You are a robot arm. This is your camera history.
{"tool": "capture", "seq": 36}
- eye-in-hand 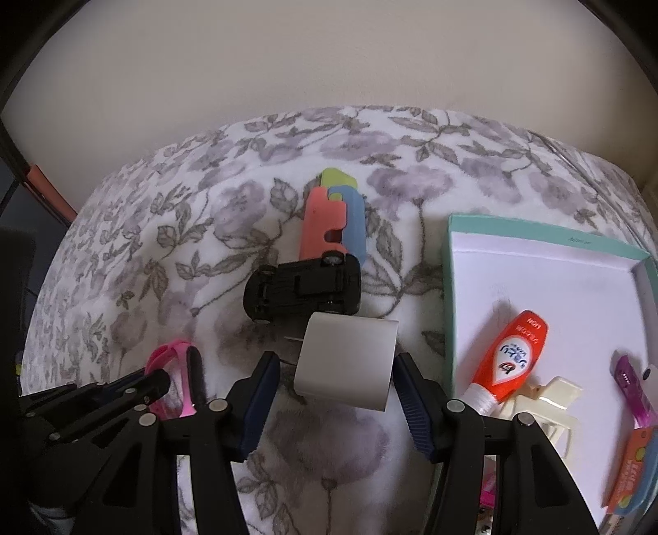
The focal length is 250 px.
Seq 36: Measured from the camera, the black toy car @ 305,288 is 14 cm away.
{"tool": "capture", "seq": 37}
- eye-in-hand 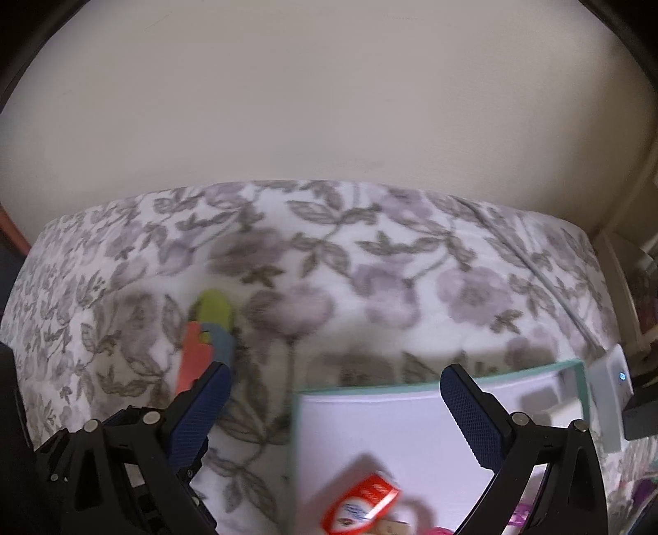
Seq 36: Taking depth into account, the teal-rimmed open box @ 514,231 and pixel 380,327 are 11 cm apart.
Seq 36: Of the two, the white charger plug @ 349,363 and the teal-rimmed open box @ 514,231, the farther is the teal-rimmed open box.
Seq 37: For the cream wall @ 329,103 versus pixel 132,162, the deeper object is pixel 132,162.
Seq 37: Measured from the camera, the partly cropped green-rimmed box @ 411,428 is 14 cm away.
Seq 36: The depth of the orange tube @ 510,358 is 10 cm.
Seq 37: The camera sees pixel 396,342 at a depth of 18 cm.
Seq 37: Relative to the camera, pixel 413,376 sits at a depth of 17 cm.
